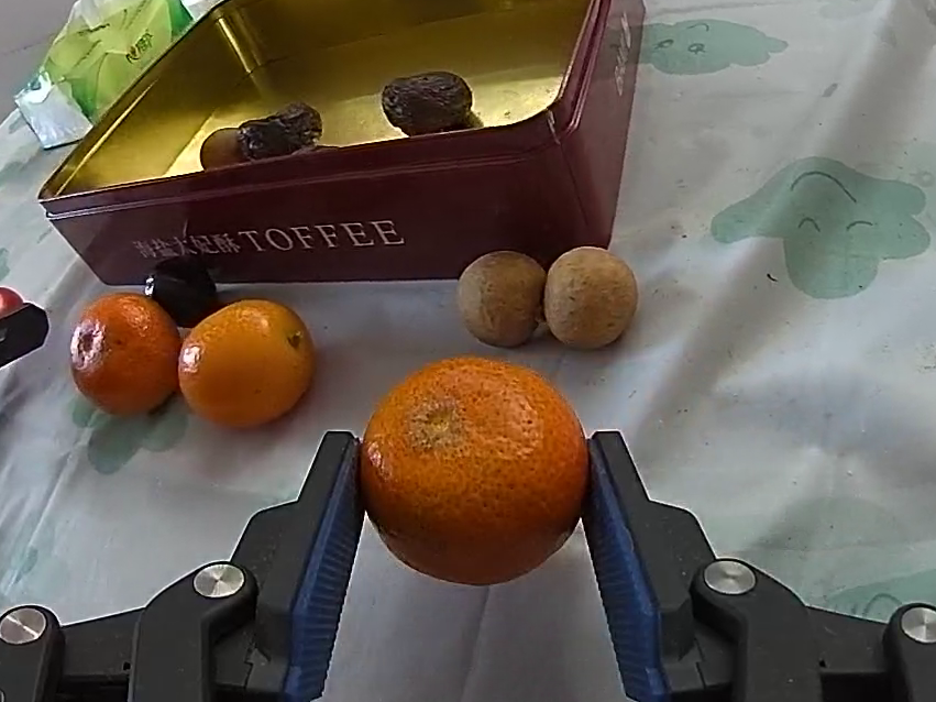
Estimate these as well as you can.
Compared to the brown fruit at x=587, y=292, is the small orange fruit at x=123, y=337 more to the left or to the right in this photo?
Left.
Is the brown fruit at x=587, y=292 more than 0.38 in wide from edge to edge? True or false?
True.
